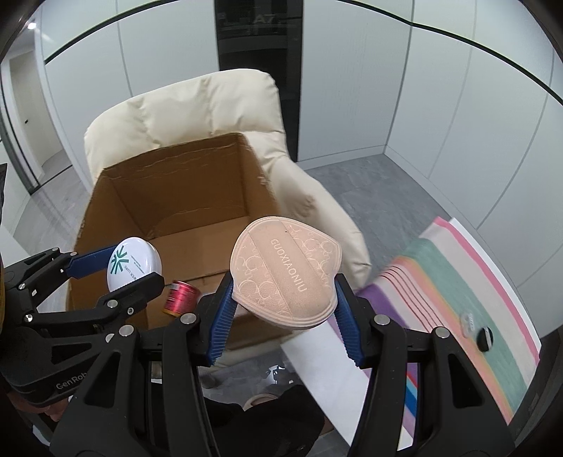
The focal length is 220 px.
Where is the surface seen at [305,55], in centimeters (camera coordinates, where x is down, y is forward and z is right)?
(-75.4, 76.9, 10.9)

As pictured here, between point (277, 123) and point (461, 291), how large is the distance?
1.887 ft

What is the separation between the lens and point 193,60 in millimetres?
620

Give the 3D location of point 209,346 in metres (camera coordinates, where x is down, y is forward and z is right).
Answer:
(0.045, 0.065, -0.026)

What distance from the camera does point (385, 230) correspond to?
39.79 inches

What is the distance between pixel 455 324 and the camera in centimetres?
28.0

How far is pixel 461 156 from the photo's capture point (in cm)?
86.7

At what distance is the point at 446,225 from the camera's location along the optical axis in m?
0.44

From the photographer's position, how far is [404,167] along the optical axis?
4.360ft

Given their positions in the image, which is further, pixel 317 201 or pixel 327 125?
pixel 327 125

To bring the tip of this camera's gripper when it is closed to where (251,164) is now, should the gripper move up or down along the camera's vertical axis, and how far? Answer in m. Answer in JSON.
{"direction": "up", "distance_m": 0.123}

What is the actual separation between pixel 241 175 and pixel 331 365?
0.38 metres

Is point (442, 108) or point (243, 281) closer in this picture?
point (243, 281)

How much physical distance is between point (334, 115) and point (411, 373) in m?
1.20

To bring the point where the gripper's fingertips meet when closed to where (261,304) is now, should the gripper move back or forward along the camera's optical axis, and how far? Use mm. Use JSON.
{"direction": "back", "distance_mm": 31}

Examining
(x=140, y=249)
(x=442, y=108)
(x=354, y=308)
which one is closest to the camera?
(x=354, y=308)

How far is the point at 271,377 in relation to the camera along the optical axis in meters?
0.60

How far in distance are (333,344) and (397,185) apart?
4.039ft

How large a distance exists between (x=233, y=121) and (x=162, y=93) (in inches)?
7.88

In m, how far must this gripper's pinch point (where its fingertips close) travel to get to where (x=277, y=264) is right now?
0.03

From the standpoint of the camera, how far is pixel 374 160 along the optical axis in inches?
55.29

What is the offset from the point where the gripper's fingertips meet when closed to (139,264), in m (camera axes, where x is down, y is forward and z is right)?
(-0.004, 0.005, -0.108)

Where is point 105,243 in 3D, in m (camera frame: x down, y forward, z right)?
(0.036, 0.264, -0.287)

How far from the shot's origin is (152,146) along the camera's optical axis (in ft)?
1.44

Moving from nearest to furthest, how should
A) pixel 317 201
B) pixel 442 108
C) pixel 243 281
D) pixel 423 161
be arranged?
pixel 243 281 → pixel 317 201 → pixel 442 108 → pixel 423 161

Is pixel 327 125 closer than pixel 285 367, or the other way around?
pixel 285 367

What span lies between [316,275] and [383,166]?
149.5cm
